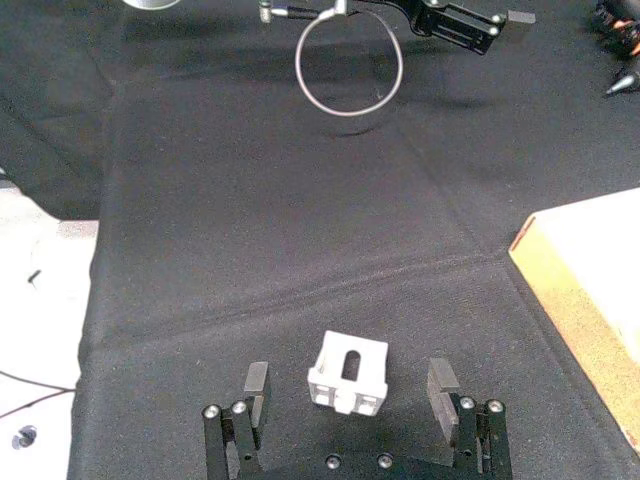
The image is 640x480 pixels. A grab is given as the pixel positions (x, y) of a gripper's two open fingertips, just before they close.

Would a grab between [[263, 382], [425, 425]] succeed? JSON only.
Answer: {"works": true}

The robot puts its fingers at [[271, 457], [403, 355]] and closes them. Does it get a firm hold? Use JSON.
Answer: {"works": false, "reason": "blocked"}

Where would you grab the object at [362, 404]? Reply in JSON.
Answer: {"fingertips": [[281, 383], [407, 418]]}

